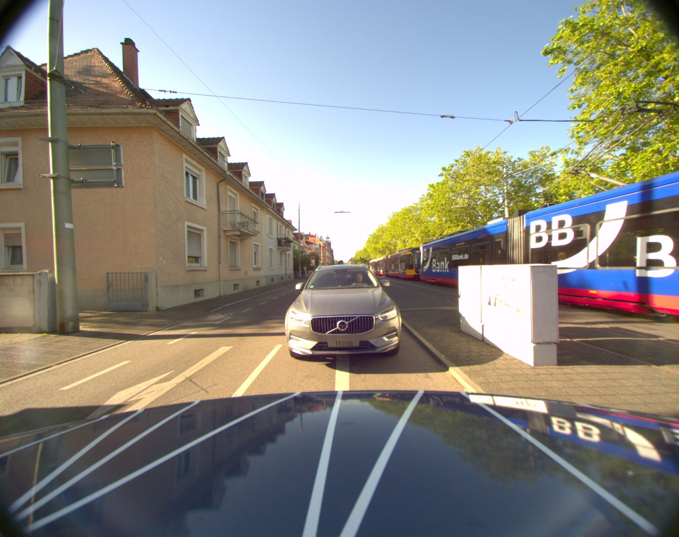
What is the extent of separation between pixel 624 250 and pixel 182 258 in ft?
48.9

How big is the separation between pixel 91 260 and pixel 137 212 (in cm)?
260

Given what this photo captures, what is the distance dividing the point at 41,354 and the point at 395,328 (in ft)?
24.0

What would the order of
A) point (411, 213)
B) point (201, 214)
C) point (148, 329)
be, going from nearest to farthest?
point (148, 329) < point (201, 214) < point (411, 213)

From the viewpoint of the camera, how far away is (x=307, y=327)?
341 centimetres

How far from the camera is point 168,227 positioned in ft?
32.8

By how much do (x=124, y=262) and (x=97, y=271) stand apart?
3.58ft

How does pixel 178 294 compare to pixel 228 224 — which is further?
pixel 228 224

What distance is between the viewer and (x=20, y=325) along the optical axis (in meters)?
5.79

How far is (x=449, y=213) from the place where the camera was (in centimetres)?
2979

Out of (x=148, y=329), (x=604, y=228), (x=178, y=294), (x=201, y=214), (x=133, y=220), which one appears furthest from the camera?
(x=201, y=214)

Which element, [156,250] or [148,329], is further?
[156,250]

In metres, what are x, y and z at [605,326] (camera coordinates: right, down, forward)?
(6.50, 1.35, 5.85)

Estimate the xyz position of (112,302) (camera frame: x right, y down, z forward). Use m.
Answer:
(-8.76, 1.19, 9.14)

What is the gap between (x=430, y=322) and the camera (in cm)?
674

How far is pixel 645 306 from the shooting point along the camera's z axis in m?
5.41

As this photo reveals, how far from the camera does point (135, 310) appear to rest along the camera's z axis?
8.88m

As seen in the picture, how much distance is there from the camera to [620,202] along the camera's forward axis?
231 inches

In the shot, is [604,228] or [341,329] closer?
[341,329]

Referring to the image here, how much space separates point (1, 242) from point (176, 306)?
686cm

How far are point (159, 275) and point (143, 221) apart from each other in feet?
7.07

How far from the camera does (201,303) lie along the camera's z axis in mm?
11843

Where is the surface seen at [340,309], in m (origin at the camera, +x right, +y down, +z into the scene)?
(-0.01, 0.61, 3.79)
